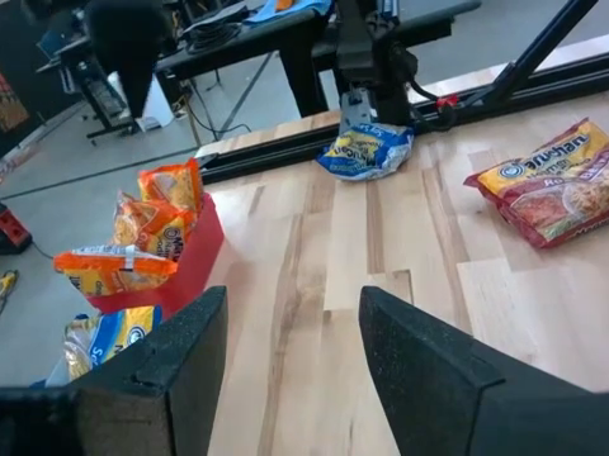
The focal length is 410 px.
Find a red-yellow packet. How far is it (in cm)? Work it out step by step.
Position in the image: (154, 226)
Edge pixels: (115, 215), (187, 236)
Span in the image = √((187 − 115)² + (236 − 215)²) = 75 px
Actual span ≈ 9.1 cm
Depth = focal length × actual span ÷ span in the image = 410 × 9.1 ÷ 75 = 49.7 cm
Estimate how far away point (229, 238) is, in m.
0.593
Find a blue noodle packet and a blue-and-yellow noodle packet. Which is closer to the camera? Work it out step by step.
Blue noodle packet: pixel (368, 152), depth ≈ 57.7 cm
Blue-and-yellow noodle packet: pixel (99, 335), depth ≈ 37.5 cm
Depths: 37.5 < 57.7
Closer to the camera: blue-and-yellow noodle packet
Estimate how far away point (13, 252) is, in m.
3.186
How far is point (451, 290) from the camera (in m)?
0.384
